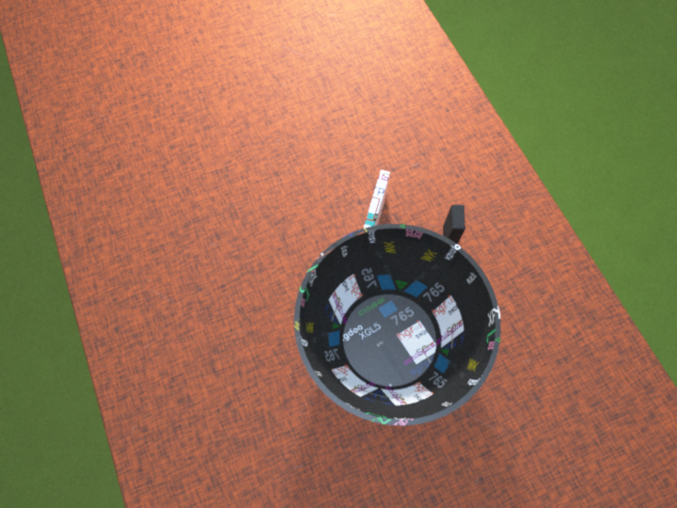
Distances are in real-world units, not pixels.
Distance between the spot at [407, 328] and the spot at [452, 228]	117 mm
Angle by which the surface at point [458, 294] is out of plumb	25°
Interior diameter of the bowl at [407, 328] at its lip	178 mm
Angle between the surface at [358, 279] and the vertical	30°
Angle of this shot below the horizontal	69°
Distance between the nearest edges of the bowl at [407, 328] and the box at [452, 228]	35 mm
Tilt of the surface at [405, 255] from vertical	23°
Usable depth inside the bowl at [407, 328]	91 mm
